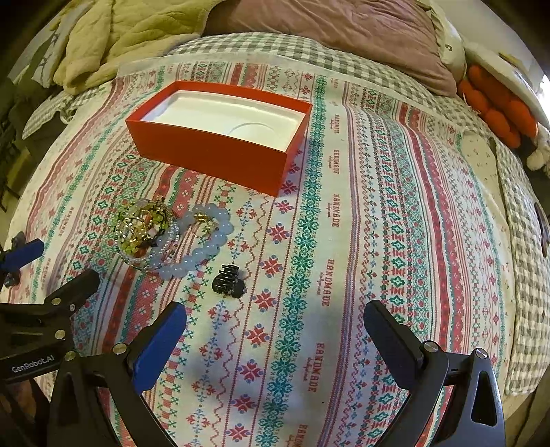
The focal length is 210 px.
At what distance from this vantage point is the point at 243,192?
18.9 centimetres

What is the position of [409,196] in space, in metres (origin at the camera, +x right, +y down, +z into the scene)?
(0.158, -0.054, 0.211)

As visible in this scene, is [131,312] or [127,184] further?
[127,184]

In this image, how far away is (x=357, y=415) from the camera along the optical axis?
4.62 inches

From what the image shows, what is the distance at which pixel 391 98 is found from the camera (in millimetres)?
270

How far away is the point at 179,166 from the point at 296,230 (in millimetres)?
139

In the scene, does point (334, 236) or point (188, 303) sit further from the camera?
point (334, 236)

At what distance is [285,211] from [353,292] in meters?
0.091

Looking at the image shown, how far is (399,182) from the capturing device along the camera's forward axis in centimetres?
21.9

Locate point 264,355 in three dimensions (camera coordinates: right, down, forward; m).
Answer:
(-0.009, 0.083, 0.140)

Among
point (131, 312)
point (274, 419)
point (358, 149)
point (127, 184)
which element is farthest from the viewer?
point (358, 149)

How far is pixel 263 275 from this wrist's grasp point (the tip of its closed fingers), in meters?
0.039

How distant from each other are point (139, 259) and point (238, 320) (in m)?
0.094

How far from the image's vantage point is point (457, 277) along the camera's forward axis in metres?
0.174

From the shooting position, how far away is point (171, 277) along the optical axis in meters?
0.155

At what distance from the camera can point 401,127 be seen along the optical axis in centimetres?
26.5

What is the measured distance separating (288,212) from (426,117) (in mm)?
355

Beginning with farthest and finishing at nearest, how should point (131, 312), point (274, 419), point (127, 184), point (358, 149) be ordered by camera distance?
point (358, 149) > point (127, 184) > point (131, 312) > point (274, 419)

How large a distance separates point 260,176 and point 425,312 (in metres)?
0.198

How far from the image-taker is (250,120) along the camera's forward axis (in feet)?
0.612

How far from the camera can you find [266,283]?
0.163 m

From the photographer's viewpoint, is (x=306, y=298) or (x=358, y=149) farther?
(x=358, y=149)

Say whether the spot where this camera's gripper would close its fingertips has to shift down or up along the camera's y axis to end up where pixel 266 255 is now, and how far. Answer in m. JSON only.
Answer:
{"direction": "up", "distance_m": 0.025}

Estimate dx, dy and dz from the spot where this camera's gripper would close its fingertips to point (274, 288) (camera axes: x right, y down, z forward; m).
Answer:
(-0.003, 0.000, 0.033)

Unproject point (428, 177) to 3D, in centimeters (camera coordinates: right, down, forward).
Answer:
(21.3, -9.0, 23.0)

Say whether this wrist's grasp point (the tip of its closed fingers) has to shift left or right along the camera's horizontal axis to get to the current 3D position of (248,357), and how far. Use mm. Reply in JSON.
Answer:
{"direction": "left", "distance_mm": 21}

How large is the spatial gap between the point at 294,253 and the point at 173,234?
0.104 metres
